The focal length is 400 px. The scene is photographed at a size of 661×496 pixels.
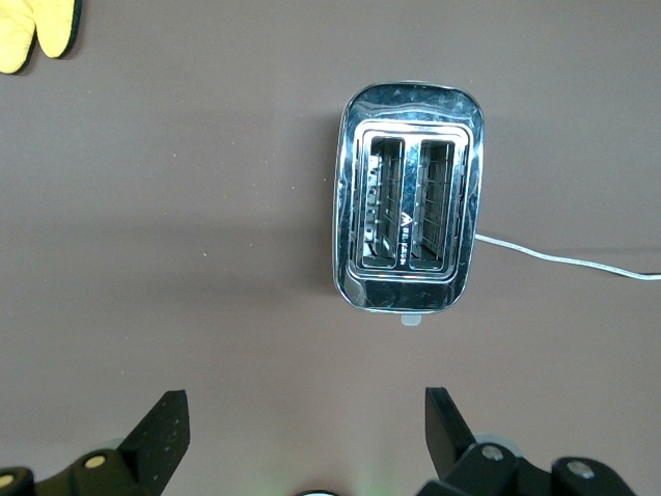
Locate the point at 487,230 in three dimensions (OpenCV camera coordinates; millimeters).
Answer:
(238, -26, 608)

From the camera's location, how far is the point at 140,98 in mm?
578

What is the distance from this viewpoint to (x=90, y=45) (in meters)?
0.566

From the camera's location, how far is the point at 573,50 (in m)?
0.561

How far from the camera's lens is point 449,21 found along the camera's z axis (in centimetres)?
55.5

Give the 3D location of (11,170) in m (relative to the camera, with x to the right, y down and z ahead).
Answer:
(-0.475, -0.115, 0.597)

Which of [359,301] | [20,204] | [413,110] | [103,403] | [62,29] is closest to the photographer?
[413,110]

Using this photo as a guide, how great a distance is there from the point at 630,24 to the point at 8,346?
3.464ft

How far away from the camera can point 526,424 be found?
666 millimetres

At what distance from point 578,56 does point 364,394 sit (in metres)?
0.601

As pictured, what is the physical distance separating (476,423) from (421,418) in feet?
0.306

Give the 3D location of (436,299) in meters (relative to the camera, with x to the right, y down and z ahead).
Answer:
(0.118, 0.057, 0.445)

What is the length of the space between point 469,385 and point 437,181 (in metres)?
0.381

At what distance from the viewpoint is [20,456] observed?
2.247 ft

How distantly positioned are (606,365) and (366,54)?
0.619 metres

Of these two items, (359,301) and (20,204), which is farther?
(20,204)

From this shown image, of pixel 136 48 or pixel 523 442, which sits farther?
pixel 523 442

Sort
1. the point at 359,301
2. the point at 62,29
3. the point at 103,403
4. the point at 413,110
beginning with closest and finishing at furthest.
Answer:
1. the point at 413,110
2. the point at 359,301
3. the point at 62,29
4. the point at 103,403

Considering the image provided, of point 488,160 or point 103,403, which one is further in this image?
point 103,403

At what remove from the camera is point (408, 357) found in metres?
0.647

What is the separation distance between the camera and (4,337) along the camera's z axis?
25.45 inches

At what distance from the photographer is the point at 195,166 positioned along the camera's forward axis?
595 millimetres

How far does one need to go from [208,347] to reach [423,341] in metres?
0.347
